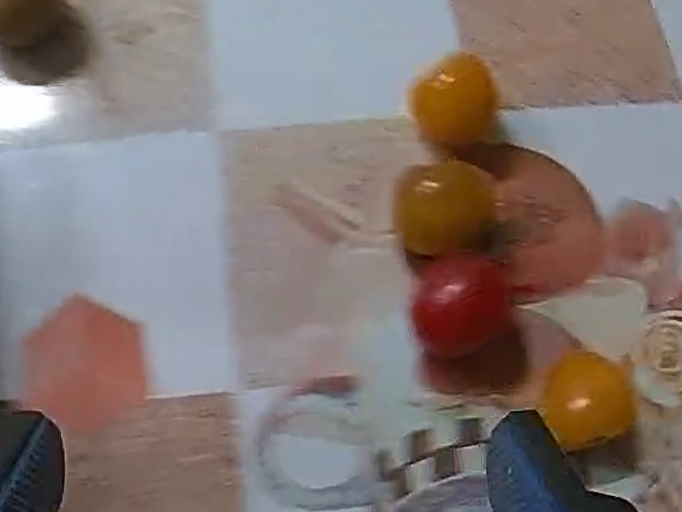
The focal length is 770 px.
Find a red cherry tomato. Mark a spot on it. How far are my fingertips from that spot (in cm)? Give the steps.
Where the fingertips would meet: at (273, 421), depth ≈ 13.1 cm
Red cherry tomato: at (464, 306), depth ≈ 15.7 cm
Ahead = object depth - fingertip depth = 15.7 - 13.1 = 2.6 cm
Right of the fingertips ≈ 4.0 cm
Down from the fingertips ≈ -1.7 cm
Distance = sqrt(ahead^2 + right^2 + down^2) = sqrt(2.6^2 + 4.0^2 + (-1.7)^2) = 5.1 cm
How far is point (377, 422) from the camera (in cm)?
16.7
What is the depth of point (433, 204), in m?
0.164
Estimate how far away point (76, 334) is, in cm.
17.3
